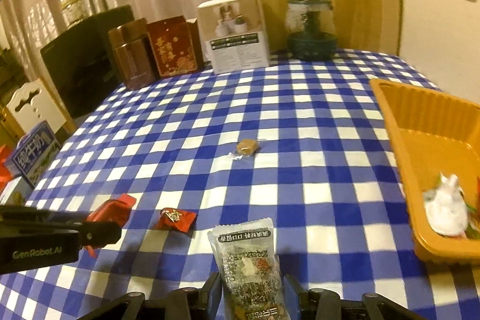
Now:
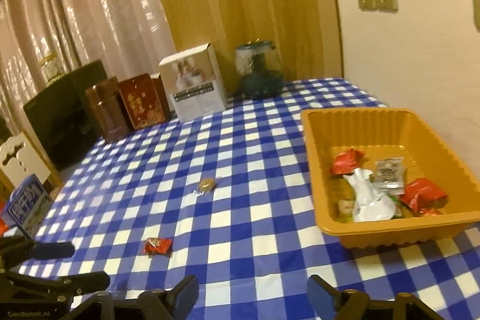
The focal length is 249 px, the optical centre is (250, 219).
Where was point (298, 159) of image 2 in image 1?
[359, 134]
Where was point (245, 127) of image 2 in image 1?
[294, 87]
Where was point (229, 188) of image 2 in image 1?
[275, 155]
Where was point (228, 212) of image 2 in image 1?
[274, 186]
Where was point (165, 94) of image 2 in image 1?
[200, 42]
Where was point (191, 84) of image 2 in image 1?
[233, 32]
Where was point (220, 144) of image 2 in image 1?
[263, 101]
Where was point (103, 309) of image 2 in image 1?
on the gripper
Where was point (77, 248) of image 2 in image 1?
[76, 210]
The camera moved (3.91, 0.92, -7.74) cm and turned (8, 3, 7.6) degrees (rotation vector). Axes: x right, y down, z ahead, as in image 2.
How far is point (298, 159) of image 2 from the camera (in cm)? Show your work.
Match in image 1: (359, 134)
Lens distortion: too large to triangulate
Depth by eye ≈ 39.6 cm
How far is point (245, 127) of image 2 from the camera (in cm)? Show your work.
Match in image 1: (294, 87)
Lens distortion: too large to triangulate
Depth by eye ≈ 52.3 cm
